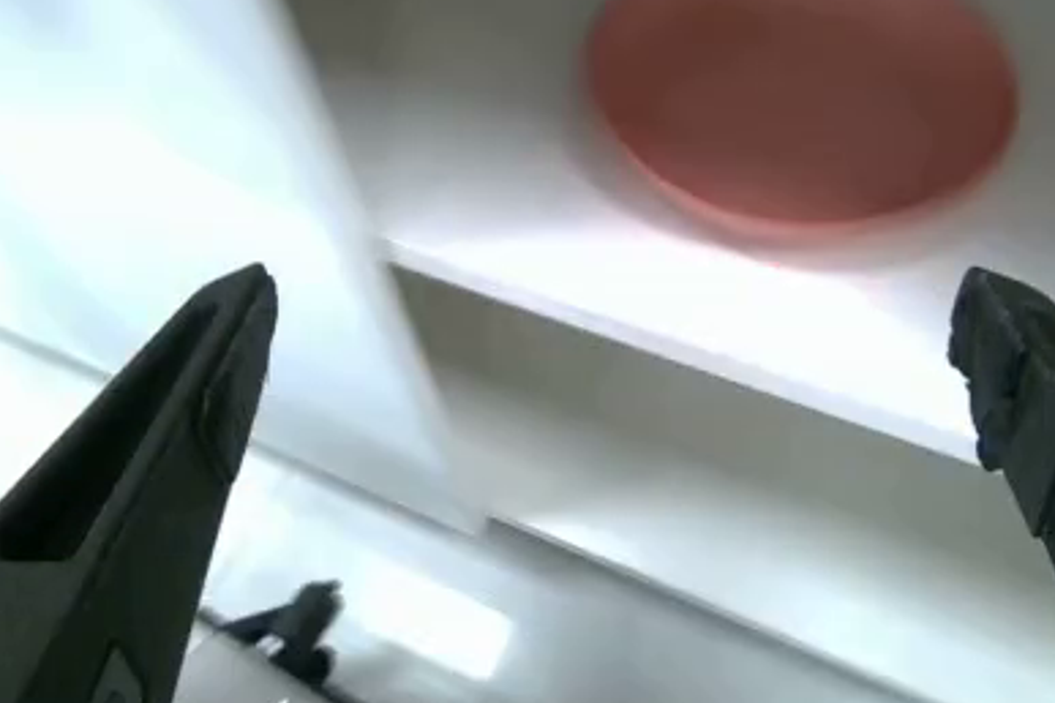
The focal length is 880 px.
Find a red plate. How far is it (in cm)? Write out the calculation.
Position in the image: (802, 77)
Opposite edges: (584, 94), (1018, 94)
Size in the image = 1018 - 584 = 434 px
Physical size ≈ 16.2 cm
Depth = focal length × physical size / size in the image = 880 × 16.2 / 434 = 32.8 cm
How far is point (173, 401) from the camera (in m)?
0.094
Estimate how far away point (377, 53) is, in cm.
39.5
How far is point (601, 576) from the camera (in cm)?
66.6
